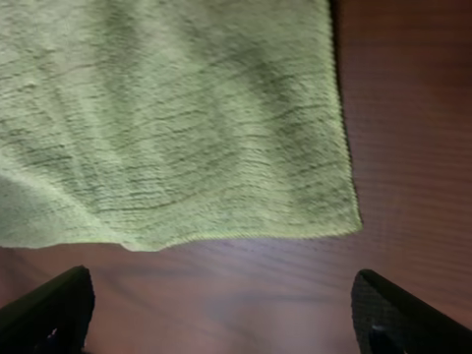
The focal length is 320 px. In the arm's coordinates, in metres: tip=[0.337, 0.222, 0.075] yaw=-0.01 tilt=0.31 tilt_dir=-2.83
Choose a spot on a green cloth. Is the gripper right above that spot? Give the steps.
Green cloth: pixel (155, 139)
Spot straight below the gripper: (266, 167)
Gap right in the picture ≈ -0.061 m
Gap up in the picture ≈ 0.007 m
Picture right, in the arm's axes = (cos(yaw), sin(yaw)) = (cos(-0.01), sin(-0.01)) = (1.000, -0.010)
Picture up, in the arm's axes = (-sin(yaw), cos(yaw)) = (0.010, 1.000)
Move = gap right × picture right + gap up × picture up = -0.061 × (1.000, -0.010) + 0.007 × (0.010, 1.000) = (-0.061, 0.008) m
Goal = tip + move = (0.337, 0.222) + (-0.061, 0.008) = (0.276, 0.230) m
Distance to move = √((-0.061)² + 0.008²) = 0.062 m
Lined up (within 0.02 m)? 0.062 ≥ 0.02, so no
